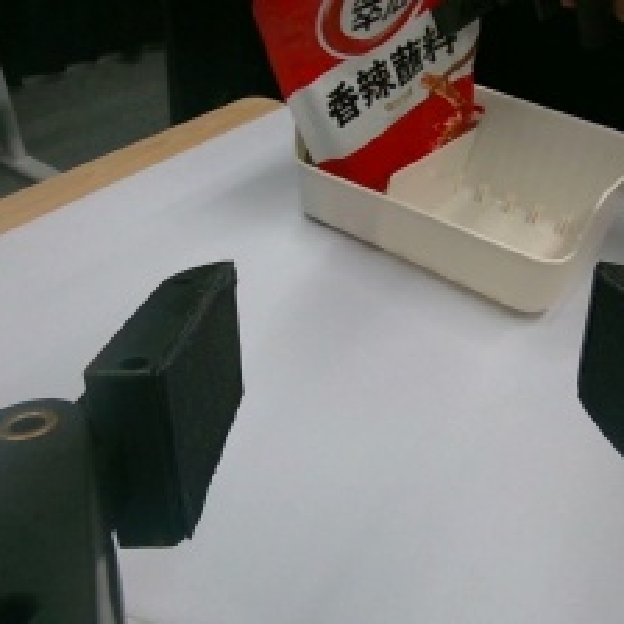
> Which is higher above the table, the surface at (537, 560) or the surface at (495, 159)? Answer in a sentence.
The surface at (495, 159) is higher.
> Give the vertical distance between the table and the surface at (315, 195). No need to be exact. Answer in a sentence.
It's 3 cm up.
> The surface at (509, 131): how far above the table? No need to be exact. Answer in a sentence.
Its height is 7 cm.
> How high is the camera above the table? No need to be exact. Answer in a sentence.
The camera is at 26 cm.
